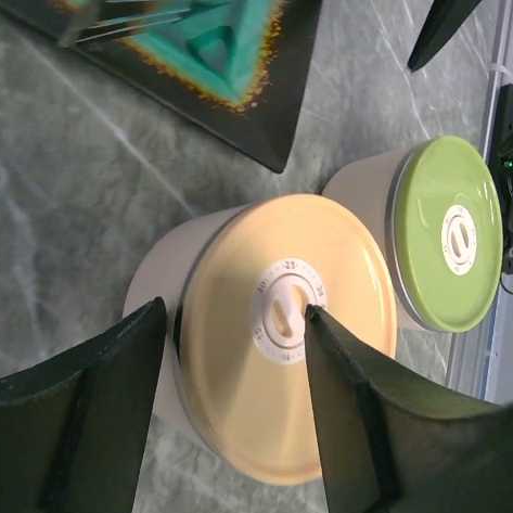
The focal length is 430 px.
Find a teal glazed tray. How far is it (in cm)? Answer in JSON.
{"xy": [227, 65], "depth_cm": 22.0}
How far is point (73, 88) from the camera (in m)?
0.19
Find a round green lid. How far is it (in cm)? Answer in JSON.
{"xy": [446, 214], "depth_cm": 24.3}
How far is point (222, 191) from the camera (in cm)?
23.3
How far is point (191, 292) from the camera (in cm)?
14.0
